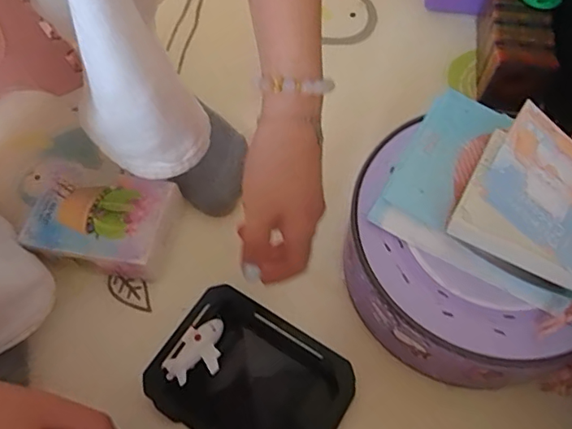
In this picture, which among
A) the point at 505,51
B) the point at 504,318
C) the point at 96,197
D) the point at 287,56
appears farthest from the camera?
the point at 505,51

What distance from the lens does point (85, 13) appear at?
234 millimetres

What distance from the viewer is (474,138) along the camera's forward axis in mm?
378

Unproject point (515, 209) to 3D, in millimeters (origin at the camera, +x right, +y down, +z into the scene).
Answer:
(139, -3, 301)

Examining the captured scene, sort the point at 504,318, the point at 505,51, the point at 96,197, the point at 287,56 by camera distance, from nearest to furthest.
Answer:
1. the point at 287,56
2. the point at 504,318
3. the point at 96,197
4. the point at 505,51

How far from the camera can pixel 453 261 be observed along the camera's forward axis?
346 millimetres

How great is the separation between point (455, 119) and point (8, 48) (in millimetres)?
418

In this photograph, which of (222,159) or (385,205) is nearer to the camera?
(385,205)

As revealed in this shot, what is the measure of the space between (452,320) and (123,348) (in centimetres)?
29.1

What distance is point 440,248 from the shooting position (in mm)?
351

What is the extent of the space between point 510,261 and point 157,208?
27.5cm

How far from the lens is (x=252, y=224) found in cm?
33.9

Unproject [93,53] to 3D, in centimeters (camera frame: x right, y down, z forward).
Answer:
(-10.0, -8.4, 26.1)

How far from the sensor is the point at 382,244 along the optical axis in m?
0.35

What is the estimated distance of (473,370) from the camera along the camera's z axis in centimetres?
33.7

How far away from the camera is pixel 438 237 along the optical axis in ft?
1.16

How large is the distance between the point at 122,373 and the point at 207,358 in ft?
0.35

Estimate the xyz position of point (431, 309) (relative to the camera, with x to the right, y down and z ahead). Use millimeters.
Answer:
(96, 62, 333)

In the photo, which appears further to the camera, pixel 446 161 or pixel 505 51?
pixel 505 51

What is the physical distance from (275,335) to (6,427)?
7.77 inches

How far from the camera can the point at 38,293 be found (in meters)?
0.39

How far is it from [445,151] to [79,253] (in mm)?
300
